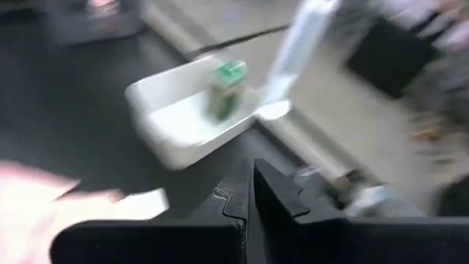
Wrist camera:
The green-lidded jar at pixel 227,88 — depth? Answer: ~38.4 centimeters
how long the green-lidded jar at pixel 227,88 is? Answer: ~11.0 centimeters
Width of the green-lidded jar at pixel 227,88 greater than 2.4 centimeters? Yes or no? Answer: yes
